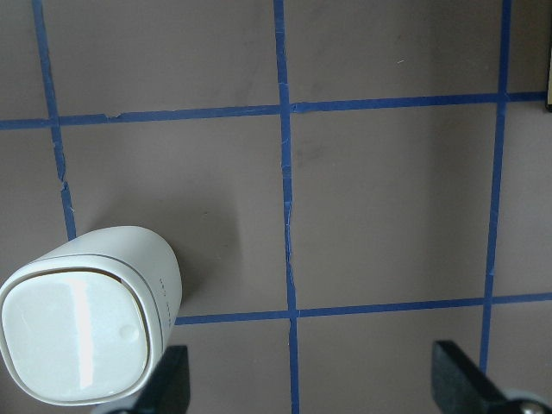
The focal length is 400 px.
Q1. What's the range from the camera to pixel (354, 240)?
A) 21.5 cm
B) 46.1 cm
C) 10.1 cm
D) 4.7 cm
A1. B) 46.1 cm

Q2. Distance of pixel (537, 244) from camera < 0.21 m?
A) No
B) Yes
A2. A) No

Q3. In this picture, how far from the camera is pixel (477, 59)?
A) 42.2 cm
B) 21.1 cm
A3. A) 42.2 cm

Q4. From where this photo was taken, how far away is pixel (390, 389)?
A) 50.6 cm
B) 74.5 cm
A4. A) 50.6 cm

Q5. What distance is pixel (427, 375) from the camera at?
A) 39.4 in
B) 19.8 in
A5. B) 19.8 in

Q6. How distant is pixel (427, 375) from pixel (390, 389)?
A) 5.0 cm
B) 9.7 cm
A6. A) 5.0 cm

